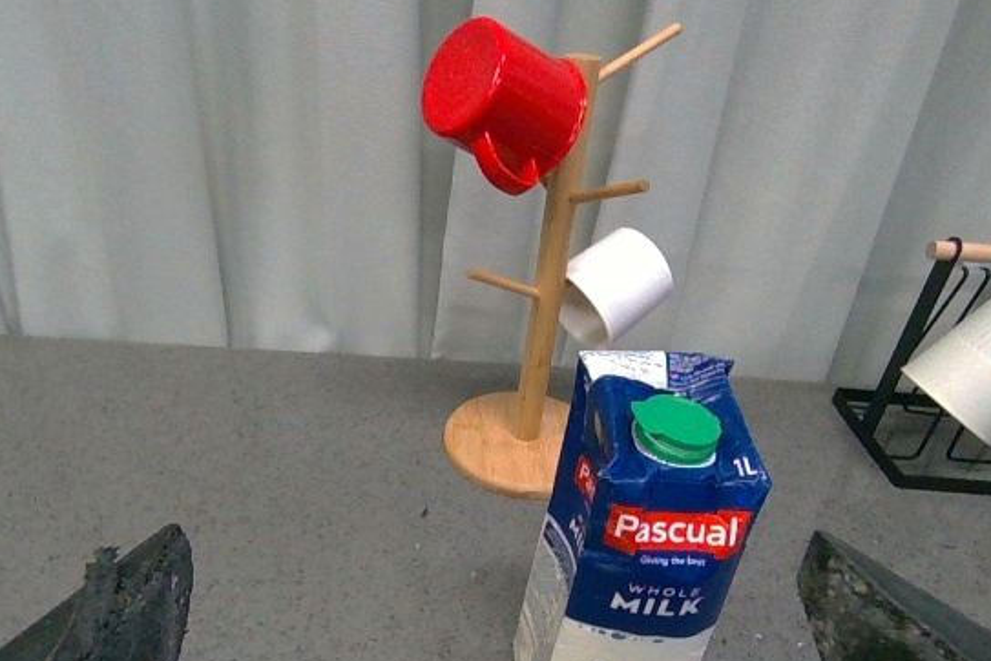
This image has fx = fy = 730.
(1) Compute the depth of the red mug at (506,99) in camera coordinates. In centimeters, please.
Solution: Looks like 38.7 cm.
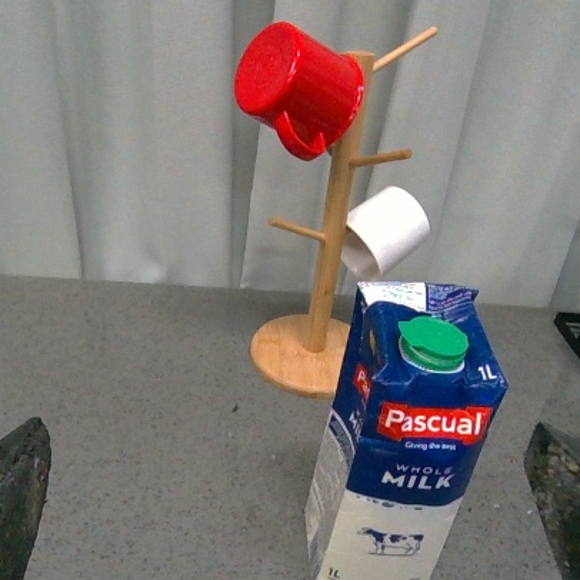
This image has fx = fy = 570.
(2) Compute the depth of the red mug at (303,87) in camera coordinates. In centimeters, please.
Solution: Looks like 38.9 cm.
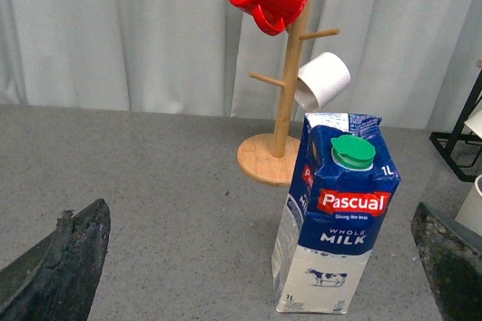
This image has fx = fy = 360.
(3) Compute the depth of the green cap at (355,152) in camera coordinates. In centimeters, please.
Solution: Looks like 27.3 cm.
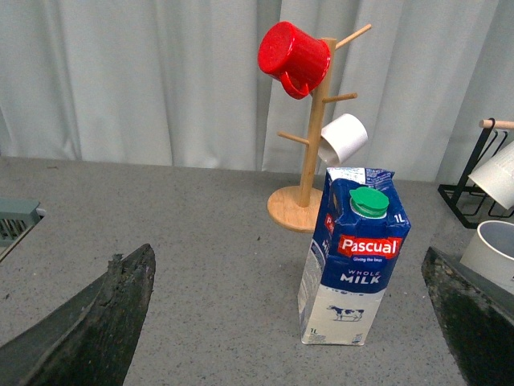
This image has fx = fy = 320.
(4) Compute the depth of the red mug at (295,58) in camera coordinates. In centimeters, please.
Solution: Looks like 38.9 cm.
